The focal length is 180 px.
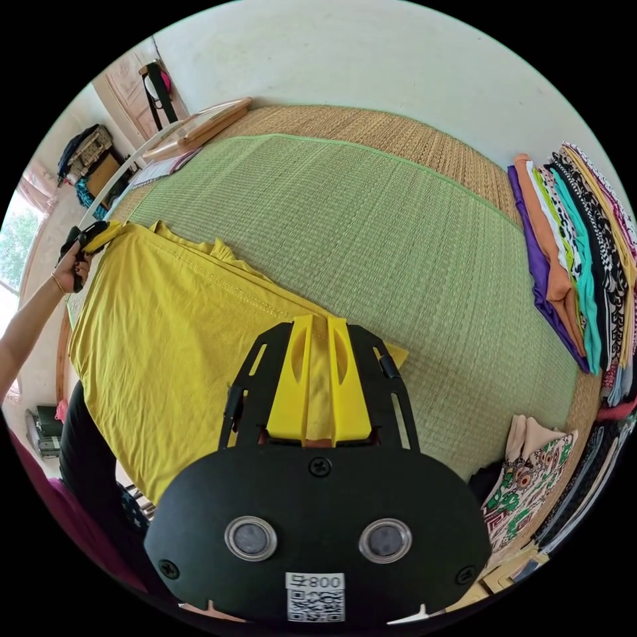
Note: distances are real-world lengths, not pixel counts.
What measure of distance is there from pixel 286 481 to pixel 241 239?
10.98 inches

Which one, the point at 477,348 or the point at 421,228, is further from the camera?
the point at 421,228

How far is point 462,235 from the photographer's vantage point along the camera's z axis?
0.219m

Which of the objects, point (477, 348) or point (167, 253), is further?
point (167, 253)

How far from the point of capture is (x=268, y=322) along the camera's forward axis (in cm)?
20.1

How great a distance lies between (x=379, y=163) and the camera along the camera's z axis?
10.05 inches

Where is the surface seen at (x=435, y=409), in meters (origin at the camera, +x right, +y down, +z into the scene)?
(0.133, 0.098, 0.177)

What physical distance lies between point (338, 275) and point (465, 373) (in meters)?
0.199

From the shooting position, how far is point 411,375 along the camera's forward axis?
0.618 feet

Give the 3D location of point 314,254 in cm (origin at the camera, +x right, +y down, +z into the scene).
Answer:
(-0.8, -8.8, 22.6)

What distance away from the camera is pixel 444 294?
0.671 ft

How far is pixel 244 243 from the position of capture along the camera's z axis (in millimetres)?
238

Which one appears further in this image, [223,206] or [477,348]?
[223,206]

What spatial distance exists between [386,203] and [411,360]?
9.00 inches

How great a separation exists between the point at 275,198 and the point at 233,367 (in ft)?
0.846

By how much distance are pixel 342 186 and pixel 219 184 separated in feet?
0.808

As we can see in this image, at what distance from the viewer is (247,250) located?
9.22 inches

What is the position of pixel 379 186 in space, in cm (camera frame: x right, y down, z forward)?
(9.5, -22.3, 24.4)

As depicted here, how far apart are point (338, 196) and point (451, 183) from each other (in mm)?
235

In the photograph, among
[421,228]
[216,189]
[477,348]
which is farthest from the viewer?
[216,189]

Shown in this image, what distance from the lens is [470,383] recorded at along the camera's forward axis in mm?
179

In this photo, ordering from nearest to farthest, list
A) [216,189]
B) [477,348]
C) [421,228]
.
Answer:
[477,348] → [421,228] → [216,189]

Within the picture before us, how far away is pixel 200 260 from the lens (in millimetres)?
228
